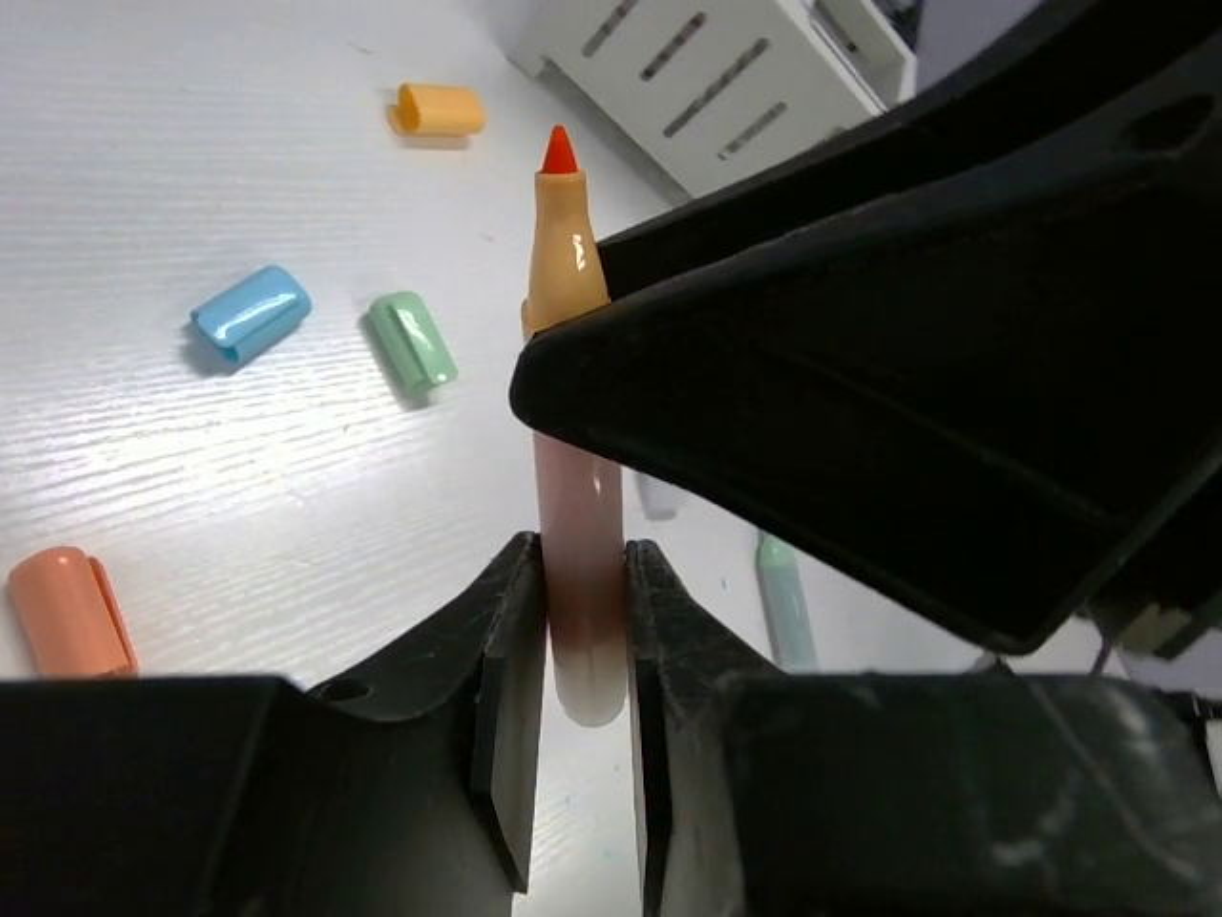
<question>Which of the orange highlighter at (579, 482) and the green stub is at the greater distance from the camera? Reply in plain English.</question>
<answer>The green stub is farther.</answer>
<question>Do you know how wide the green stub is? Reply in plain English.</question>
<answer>2.3 cm</answer>
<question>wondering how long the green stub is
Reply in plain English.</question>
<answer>I'd put the green stub at 4.3 cm.</answer>
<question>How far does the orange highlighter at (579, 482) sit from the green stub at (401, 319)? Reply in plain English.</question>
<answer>Just about 21.7 cm.</answer>
